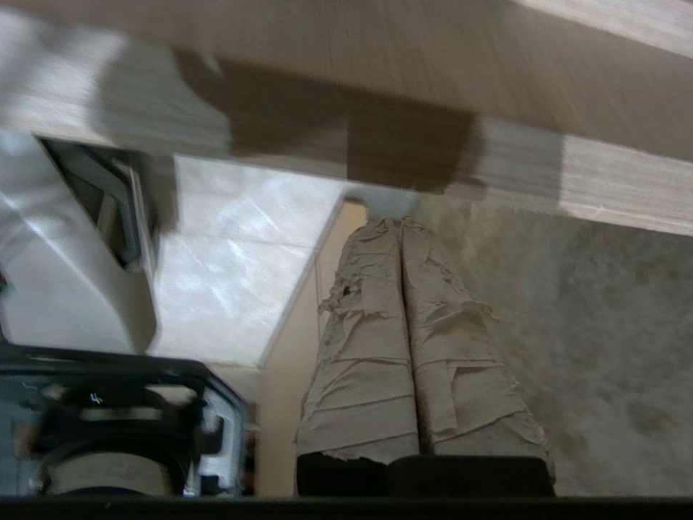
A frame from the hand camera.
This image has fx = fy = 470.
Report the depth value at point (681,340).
29.6 centimetres

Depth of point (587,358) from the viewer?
37.3 centimetres

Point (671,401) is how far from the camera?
29.8 centimetres

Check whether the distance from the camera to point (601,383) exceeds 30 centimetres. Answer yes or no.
Yes

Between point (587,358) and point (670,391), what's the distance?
7.6 centimetres

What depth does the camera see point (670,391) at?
30.0 centimetres

